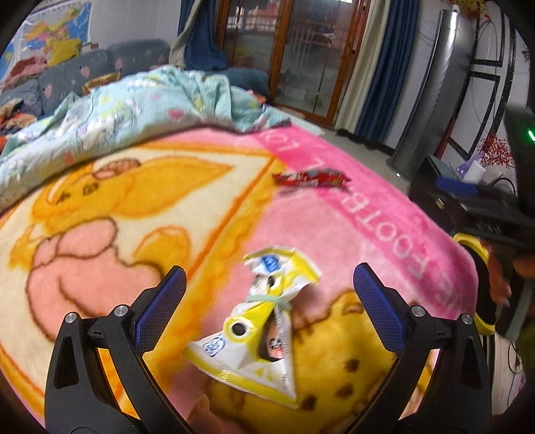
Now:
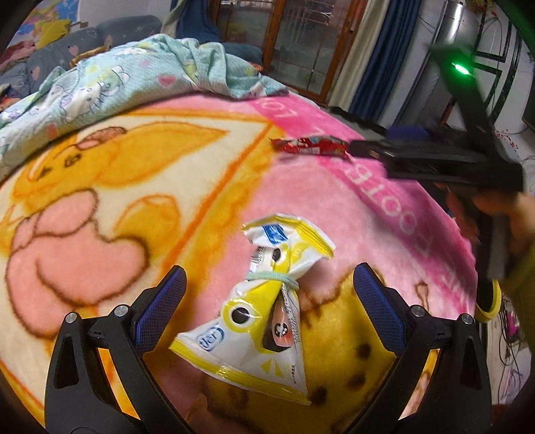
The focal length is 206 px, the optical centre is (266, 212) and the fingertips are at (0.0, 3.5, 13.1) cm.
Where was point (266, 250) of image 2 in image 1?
[264, 277]
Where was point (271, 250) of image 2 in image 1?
[267, 277]
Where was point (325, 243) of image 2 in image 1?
[313, 271]
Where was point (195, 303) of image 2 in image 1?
[203, 319]
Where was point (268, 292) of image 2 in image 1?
[263, 311]
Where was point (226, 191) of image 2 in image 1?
[231, 224]
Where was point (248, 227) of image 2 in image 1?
[249, 257]
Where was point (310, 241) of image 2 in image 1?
[301, 269]
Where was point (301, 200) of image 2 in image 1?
[299, 231]
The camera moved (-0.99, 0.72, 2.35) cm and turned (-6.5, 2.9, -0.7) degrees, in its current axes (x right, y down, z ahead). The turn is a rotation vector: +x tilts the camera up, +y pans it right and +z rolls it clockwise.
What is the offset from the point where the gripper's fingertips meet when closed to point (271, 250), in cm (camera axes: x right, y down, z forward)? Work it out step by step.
In image 1: (267, 277)
Lens distortion: small
With the camera's turn undone = (267, 277) rotated by (6.5, -2.9, 0.7) degrees = (256, 252)
Disparity in x = 256 - 271 = -15 px
Pixels from centre = 256 - 266 = -10 px
Depth = (focal length * move right - pixels from centre * move ahead) / disparity = (206 * (-0.99) - (-10) * 2.35) / (-15) = (-203.94 - (-23.5)) / (-15) = -180.44 / (-15) = 12.0 cm
Right of the camera = (x - centre x) * depth / focal length = (271 - 266) * 12.0 / 206 = 0.3 cm
Down from the camera = (y - centre y) * depth / focal length = (250 - 212) * 12.0 / 206 = 2.2 cm
Offset = (right, down, depth) - fingertips = (0.3, 2.2, 12.0) - (0.0, 3.5, 13.1) = (0.3, -1.3, -1.1) cm
Is that point where the fingertips would close? maybe
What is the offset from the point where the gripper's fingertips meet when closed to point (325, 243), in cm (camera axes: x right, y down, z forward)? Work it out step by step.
In image 1: (313, 271)
Lens distortion: small
With the camera's turn undone = (313, 271) rotated by (6.5, -2.9, 0.7) degrees = (301, 246)
Disparity in x = 301 - 325 = -24 px
Pixels from centre = 301 - 266 = 35 px
Depth = (focal length * move right - pixels from centre * move ahead) / disparity = (206 * (-0.99) - 35 * 2.35) / (-24) = (-203.94 - 82.25) / (-24) = -286.19 / (-24) = 11.9 cm
Right of the camera = (x - centre x) * depth / focal length = (325 - 266) * 11.9 / 206 = 3.4 cm
Down from the camera = (y - centre y) * depth / focal length = (243 - 212) * 11.9 / 206 = 1.8 cm
Offset = (right, down, depth) - fingertips = (3.4, 1.8, 11.9) - (0.0, 3.5, 13.1) = (3.4, -1.7, -1.2) cm
Is that point where the fingertips would close? no
